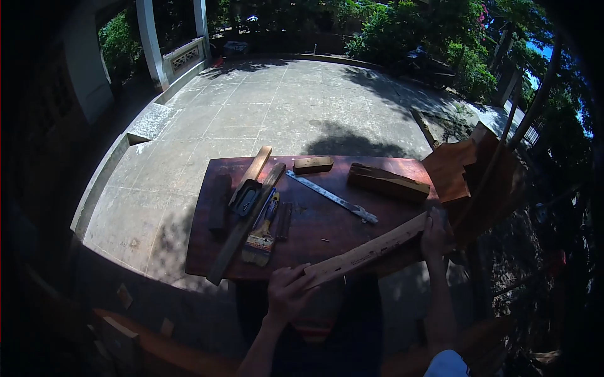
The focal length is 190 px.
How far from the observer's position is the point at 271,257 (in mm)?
446

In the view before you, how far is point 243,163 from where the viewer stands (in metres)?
0.60

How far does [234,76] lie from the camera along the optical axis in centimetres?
281.8

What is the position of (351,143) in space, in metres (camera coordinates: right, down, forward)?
(0.438, -0.526, 1.984)

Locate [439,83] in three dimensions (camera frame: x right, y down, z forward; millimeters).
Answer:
(3296, -2799, 3541)

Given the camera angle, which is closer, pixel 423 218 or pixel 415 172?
pixel 423 218

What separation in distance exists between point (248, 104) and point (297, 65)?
1.75 m

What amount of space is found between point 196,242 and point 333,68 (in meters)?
3.99

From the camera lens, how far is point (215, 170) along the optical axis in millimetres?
577

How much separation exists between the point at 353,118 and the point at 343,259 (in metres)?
2.24

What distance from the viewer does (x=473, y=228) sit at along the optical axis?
1.33 metres

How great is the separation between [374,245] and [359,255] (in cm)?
5.2

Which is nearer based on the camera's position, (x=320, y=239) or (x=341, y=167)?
(x=320, y=239)

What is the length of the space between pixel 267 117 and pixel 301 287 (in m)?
2.14

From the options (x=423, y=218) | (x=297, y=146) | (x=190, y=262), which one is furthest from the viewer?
(x=297, y=146)

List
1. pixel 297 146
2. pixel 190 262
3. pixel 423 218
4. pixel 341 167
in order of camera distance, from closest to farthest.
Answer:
pixel 190 262 < pixel 423 218 < pixel 341 167 < pixel 297 146

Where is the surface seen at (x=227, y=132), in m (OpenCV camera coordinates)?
(-0.897, -0.651, 1.889)

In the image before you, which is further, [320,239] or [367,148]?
[367,148]

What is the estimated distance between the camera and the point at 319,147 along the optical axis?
1890 mm

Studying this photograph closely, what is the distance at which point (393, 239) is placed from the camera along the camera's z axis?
45.6 centimetres

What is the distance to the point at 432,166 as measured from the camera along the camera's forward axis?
1.24 metres

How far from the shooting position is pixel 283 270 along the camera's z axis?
406 millimetres

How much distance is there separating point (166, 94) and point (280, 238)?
3.47 meters
